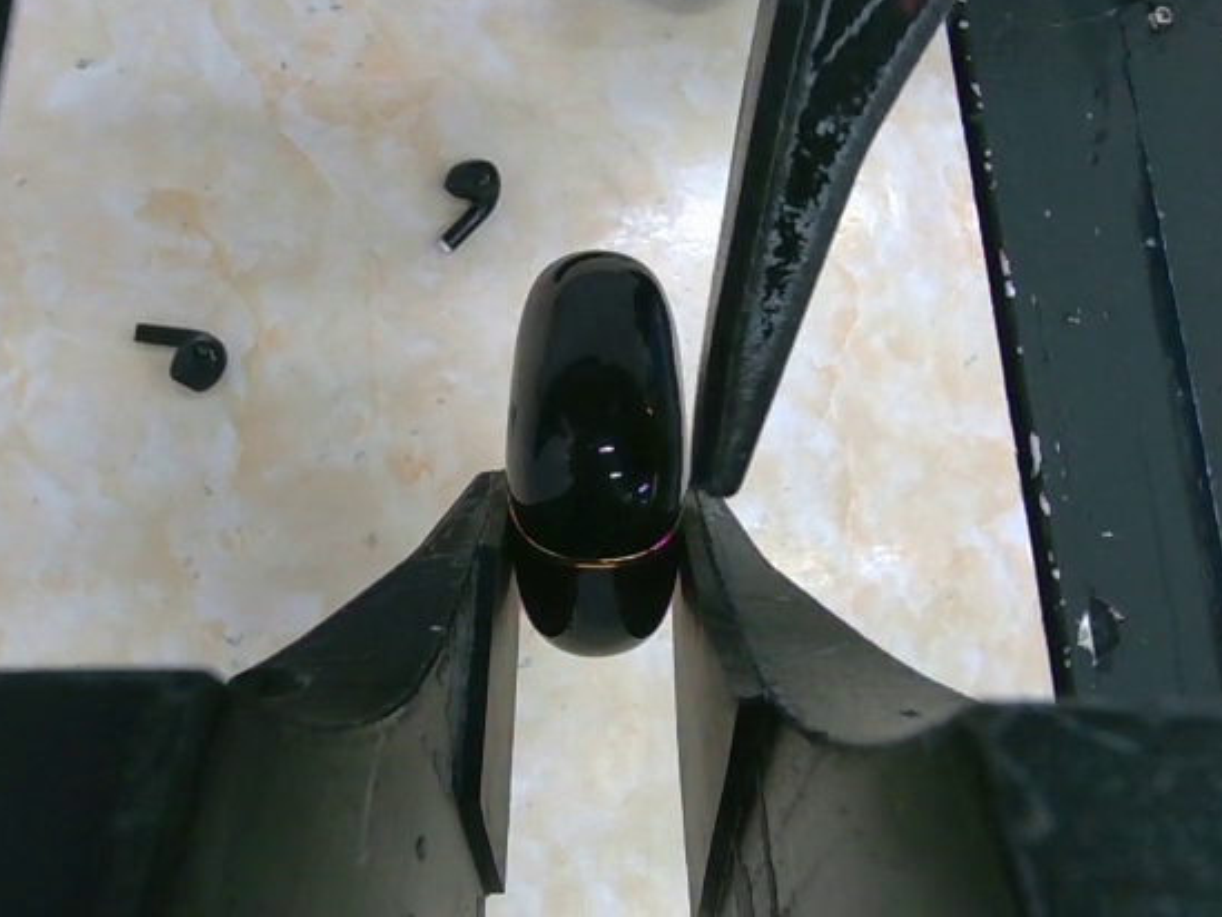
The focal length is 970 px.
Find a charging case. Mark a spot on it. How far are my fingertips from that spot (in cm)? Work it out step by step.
Where the fingertips would meet: at (594, 508), depth: about 14.9 cm
Charging case: at (593, 395), depth: about 12.1 cm
Forward = object depth - fingertip depth = 12.1 - 14.9 = -2.8 cm
Right of the fingertips: about 0.0 cm
Down from the fingertips: about -1.8 cm
Distance = sqrt(forward^2 + right^2 + down^2) = sqrt((-2.8)^2 + 0.0^2 + (-1.8)^2) = 3.3 cm
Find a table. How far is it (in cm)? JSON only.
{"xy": [194, 72], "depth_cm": 31.8}
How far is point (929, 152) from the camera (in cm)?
34.8
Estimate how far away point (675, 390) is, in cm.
13.0
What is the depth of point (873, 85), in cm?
7.0
